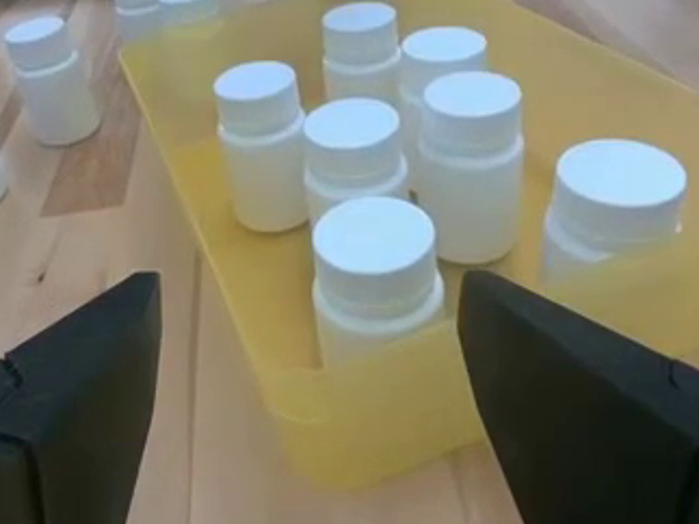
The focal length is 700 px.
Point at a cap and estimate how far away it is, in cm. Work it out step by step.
Pixel: (254, 87)
Opposite edges: (217, 105), (297, 90)
Size in the image = sqrt((297 - 217)**2 + (105 - 90)**2) = 81 px
Real size ~ 3.5 cm
Depth = focal length * real size / size in the image = 700 * 3.5 / 81 = 30.2 cm
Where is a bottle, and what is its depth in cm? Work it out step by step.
Pixel: (470, 126)
Opposite edges: (418, 167), (522, 167)
Size in the image = 522 - 418 = 104 px
Real size ~ 3.9 cm
Depth = focal length * real size / size in the image = 700 * 3.9 / 104 = 26.2 cm
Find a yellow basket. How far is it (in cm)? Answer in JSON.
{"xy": [375, 414], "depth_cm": 19.6}
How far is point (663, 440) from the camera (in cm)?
6.1
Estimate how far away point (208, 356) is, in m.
0.28
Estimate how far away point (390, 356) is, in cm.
18.2
